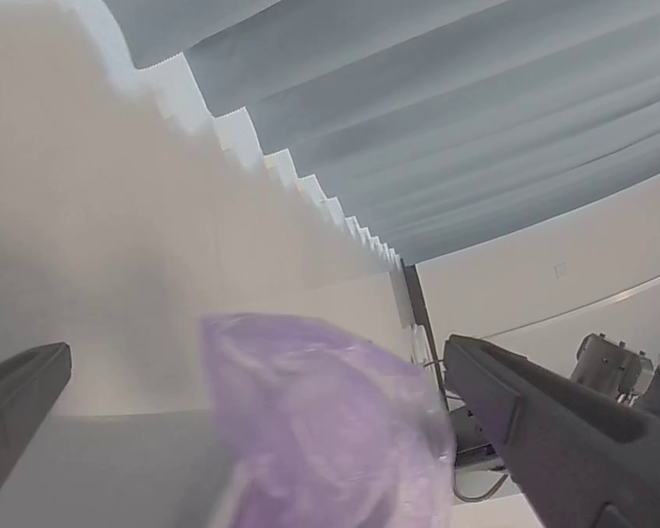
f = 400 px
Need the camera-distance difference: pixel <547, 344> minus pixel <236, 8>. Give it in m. 2.162 m
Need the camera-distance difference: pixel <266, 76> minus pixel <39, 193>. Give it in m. 0.240 m
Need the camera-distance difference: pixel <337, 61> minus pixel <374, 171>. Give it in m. -0.562 m
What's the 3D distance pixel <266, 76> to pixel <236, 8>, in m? 0.161 m
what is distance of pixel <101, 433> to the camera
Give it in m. 0.312 m
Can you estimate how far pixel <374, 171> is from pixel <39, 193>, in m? 0.895 m
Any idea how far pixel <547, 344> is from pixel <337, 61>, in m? 2.572 m
